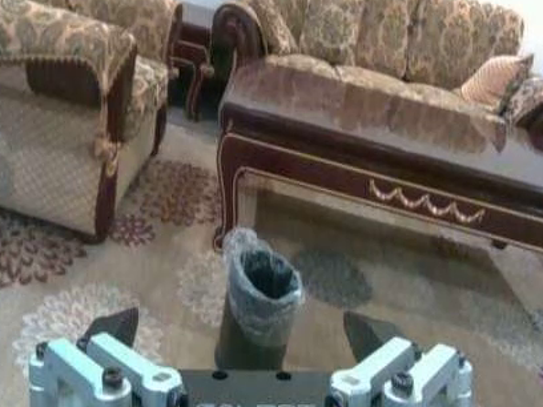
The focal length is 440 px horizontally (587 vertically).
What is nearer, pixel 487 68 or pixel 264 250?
pixel 264 250

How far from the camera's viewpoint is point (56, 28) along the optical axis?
132.8cm

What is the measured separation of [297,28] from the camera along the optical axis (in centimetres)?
320.5

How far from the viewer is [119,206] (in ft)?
6.418

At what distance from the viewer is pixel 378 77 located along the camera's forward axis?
3.140 m

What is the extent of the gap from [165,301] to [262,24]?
5.662ft

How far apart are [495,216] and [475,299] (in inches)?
17.13

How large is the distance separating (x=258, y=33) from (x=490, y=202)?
1.571 meters

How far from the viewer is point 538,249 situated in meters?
1.859

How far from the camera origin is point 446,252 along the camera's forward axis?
2.437 m

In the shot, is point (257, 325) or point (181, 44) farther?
point (181, 44)

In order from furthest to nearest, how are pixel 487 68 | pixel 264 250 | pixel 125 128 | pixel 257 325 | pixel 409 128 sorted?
1. pixel 487 68
2. pixel 409 128
3. pixel 125 128
4. pixel 264 250
5. pixel 257 325

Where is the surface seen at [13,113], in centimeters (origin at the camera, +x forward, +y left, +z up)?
(152.5, 98.5, 25.8)

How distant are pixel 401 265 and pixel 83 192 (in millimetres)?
1510

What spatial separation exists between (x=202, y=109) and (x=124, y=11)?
1.159 meters

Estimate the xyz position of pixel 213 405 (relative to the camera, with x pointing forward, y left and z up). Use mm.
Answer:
(136, 19, -47)

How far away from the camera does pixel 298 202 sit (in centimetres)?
244.9

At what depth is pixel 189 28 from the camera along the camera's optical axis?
2767 mm

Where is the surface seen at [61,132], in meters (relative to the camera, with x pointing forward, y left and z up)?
(1.539, 0.795, 0.204)

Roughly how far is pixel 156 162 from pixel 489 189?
64.27 inches

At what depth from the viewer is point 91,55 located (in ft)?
4.397

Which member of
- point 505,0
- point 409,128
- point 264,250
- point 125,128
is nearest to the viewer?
point 264,250

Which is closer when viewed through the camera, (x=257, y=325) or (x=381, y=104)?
(x=257, y=325)
